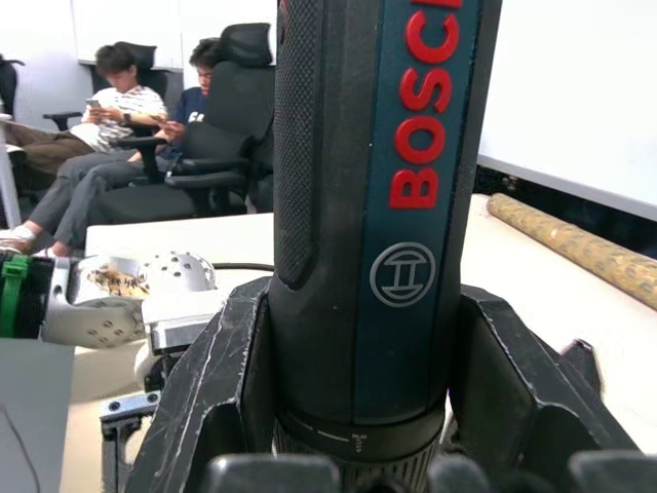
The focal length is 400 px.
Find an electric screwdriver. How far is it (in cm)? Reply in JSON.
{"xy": [382, 81], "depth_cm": 5.7}
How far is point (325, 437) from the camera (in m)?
0.076
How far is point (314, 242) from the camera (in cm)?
6.4
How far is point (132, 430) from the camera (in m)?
0.174
